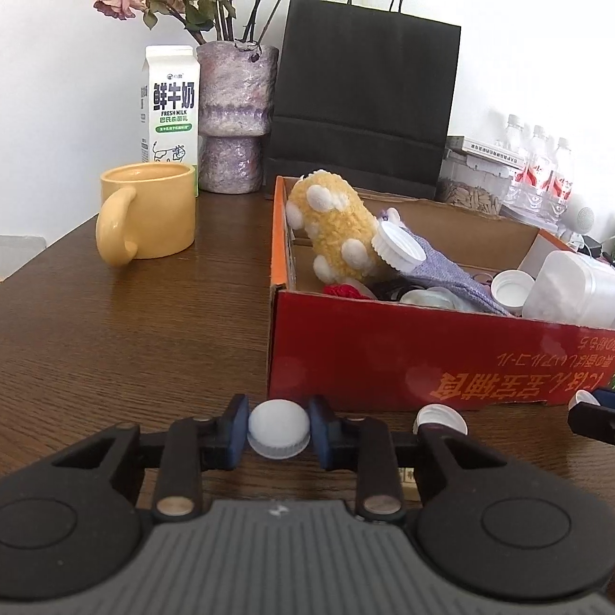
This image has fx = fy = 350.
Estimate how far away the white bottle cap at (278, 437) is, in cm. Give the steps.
Physical size ≈ 2.4 cm
Edge pixels: (278, 399), (278, 460)
Size in the image = 460 - 399 = 61 px
Distance = focal length · physical size / size in the image = 350 · 2.4 / 61 = 13.8 cm
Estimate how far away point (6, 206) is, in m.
0.68
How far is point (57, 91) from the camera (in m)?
0.52
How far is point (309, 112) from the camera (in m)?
0.44
